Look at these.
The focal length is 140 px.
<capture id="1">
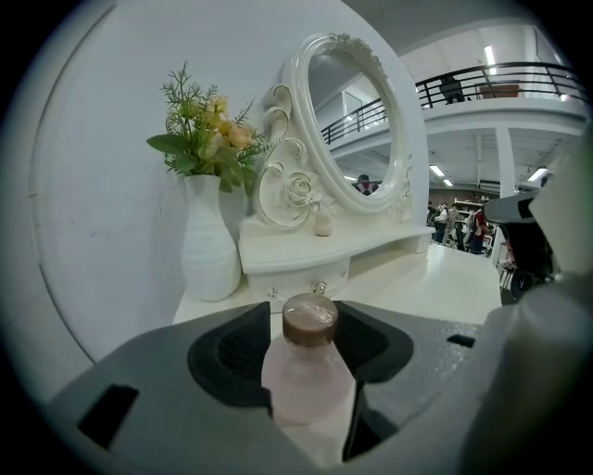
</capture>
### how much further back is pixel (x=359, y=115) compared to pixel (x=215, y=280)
2442 millimeters.

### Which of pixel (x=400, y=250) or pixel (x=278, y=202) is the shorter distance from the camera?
Pixel (x=278, y=202).

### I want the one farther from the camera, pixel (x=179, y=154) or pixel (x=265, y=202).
Pixel (x=265, y=202).

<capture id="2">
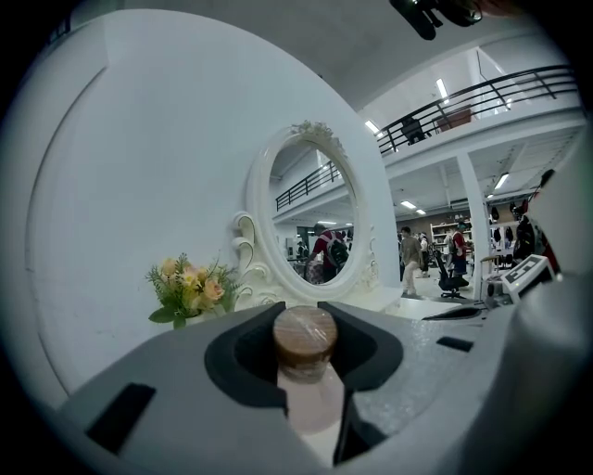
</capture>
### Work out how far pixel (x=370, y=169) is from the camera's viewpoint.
780 millimeters.

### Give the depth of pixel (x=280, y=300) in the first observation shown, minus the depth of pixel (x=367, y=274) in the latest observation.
-399 millimeters.

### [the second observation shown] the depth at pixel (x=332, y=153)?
567 millimeters.

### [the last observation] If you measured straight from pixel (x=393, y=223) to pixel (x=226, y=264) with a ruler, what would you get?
1049 millimeters.

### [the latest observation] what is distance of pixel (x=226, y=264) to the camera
315 millimeters.

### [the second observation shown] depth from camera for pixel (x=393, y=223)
893 millimeters.

